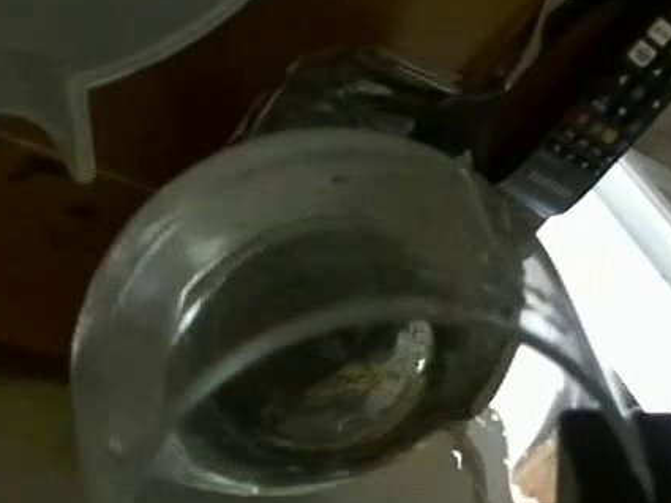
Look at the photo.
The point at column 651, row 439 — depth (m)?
0.152 meters
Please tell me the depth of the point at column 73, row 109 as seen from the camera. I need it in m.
0.235 meters
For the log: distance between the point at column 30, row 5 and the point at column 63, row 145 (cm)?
3.4 centimeters
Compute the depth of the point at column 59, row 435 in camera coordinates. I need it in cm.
46.4 centimeters
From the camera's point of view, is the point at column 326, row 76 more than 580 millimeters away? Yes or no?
no
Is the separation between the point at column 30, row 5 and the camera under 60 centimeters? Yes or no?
yes
